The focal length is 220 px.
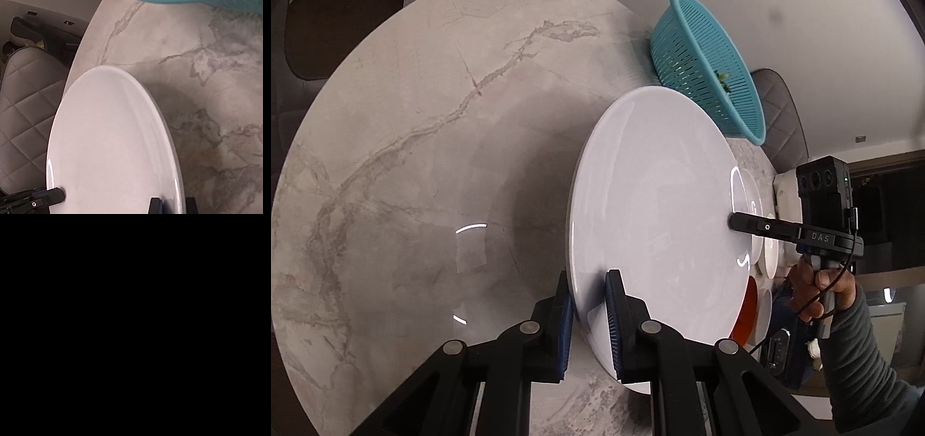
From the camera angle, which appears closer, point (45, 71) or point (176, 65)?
point (176, 65)

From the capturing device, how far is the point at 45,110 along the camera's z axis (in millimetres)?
666

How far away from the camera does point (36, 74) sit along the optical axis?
62.8cm

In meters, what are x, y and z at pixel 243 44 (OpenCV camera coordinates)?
(0.087, -0.054, 0.156)

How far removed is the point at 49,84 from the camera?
65.0 centimetres

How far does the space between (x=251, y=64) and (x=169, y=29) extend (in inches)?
4.18

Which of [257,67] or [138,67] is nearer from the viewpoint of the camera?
[257,67]

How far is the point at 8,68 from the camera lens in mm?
600

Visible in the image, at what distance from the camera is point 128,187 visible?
0.576 feet

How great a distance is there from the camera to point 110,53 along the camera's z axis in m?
0.318

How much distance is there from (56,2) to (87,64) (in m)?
1.657

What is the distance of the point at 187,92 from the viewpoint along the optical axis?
19.3cm

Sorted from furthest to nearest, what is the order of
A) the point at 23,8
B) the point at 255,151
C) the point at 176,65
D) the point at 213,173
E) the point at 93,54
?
the point at 23,8 > the point at 93,54 > the point at 176,65 > the point at 213,173 > the point at 255,151

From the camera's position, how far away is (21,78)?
0.616m

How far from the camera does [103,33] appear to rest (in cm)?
35.2

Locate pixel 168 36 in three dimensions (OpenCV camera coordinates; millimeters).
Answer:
(37, -77, 226)

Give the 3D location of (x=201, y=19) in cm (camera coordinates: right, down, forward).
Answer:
(6.3, -8.7, 19.4)

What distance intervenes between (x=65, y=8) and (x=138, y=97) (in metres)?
1.902

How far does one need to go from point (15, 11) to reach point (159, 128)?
204.0 centimetres

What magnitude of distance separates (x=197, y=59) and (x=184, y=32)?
0.039m

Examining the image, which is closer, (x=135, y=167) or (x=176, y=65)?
(x=135, y=167)

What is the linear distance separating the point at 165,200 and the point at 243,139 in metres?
0.075

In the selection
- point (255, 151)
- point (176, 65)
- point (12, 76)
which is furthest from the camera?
point (12, 76)
